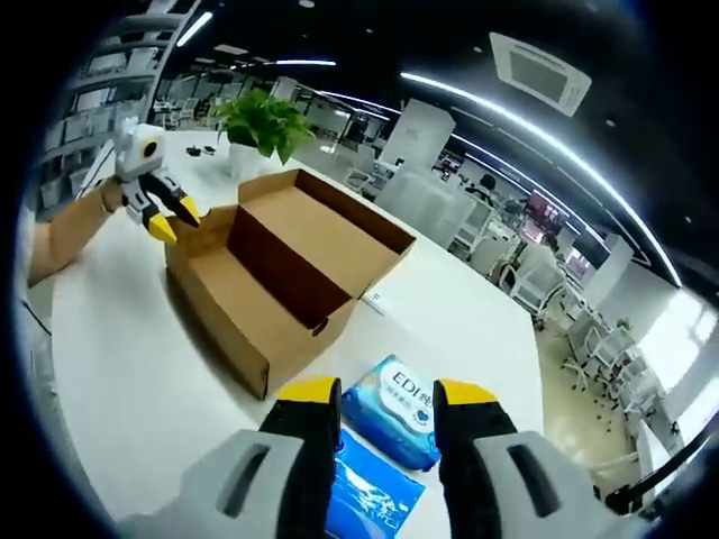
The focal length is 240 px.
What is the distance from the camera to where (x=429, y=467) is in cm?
19.6

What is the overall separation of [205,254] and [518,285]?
2.56 metres

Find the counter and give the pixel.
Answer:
(135, 371)

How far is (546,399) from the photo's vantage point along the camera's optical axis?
163.5cm

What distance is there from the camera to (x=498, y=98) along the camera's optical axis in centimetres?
233.7

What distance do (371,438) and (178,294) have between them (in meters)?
0.34

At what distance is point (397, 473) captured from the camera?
0.16 metres

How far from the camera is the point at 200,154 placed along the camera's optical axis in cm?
73.1

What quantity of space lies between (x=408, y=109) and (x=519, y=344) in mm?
5399

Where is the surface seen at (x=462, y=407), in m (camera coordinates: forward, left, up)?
(0.080, -0.033, -0.054)

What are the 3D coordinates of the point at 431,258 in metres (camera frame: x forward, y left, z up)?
(0.818, -0.185, 0.052)

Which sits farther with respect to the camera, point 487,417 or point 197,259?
point 197,259

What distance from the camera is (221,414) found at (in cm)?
17.9

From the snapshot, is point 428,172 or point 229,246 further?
point 428,172

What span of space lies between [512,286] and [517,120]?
2612mm

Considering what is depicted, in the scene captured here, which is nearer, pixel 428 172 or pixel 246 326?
pixel 246 326

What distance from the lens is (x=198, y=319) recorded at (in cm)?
24.3

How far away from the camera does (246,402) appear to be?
0.680 ft

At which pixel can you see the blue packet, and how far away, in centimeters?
[390,411], 22.5 centimeters

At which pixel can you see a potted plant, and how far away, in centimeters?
(261, 116), 54.5 centimeters
